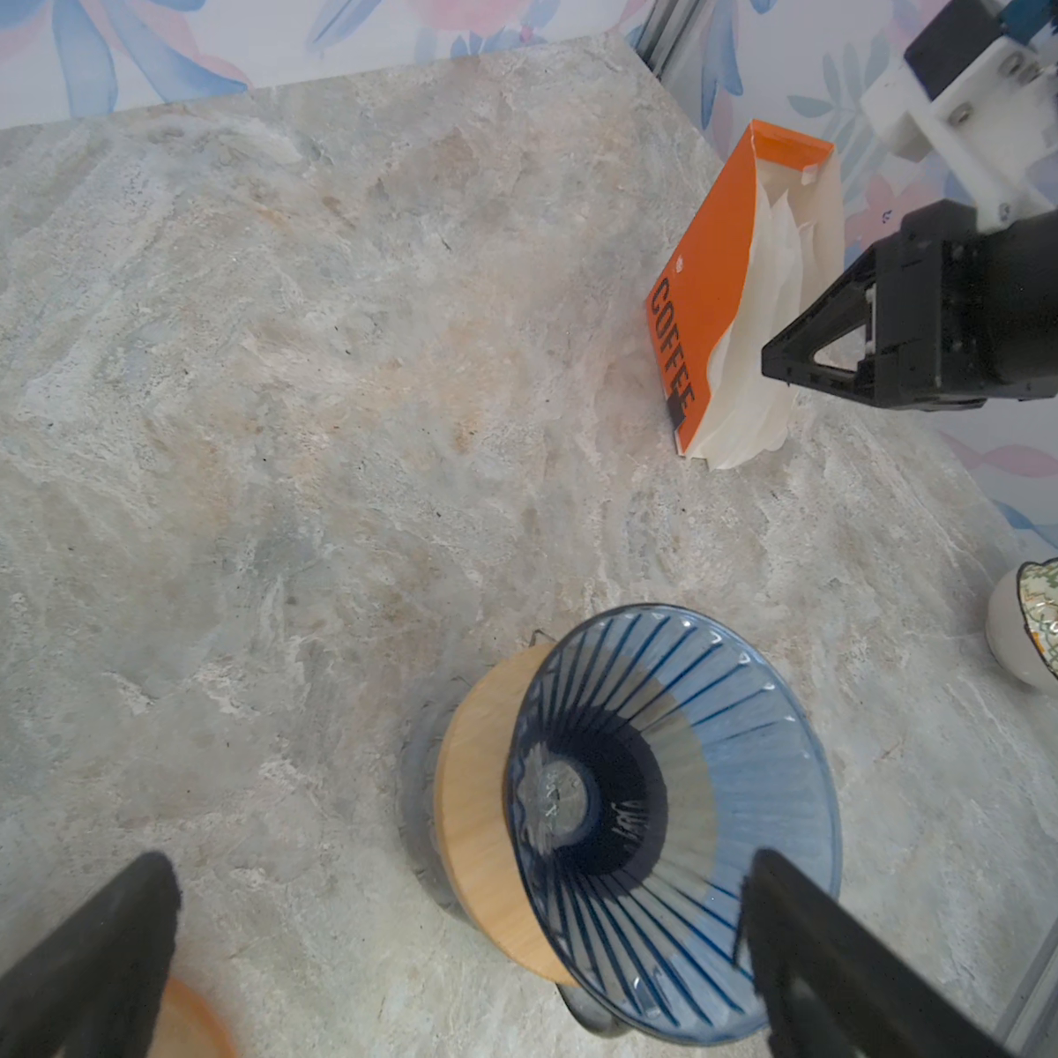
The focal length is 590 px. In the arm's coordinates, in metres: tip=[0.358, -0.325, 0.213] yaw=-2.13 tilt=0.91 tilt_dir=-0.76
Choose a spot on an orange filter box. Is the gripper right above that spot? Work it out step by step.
Orange filter box: at (695, 295)
Going straight down, the gripper lands at: (348, 844)
Error right in the image ≈ 0.197 m
Error up in the image ≈ 0.298 m
Image right, in the arm's axes = (cos(yaw), sin(yaw)) = (cos(-2.13), sin(-2.13)) = (-0.531, -0.848)
Image up, in the arm's axes = (-sin(yaw), cos(yaw)) = (0.848, -0.531)
Move = error right × image right + error up × image up = 0.197 × (-0.531, -0.848) + 0.298 × (0.848, -0.531) = (0.148, -0.325) m
New position = tip + move = (0.358, -0.325) + (0.148, -0.325) = (0.506, -0.650) m
Distance to move = √(0.148² + (-0.325)²) = 0.357 m
Lined up (within 0.02 m)? 0.357 ≥ 0.02, so no
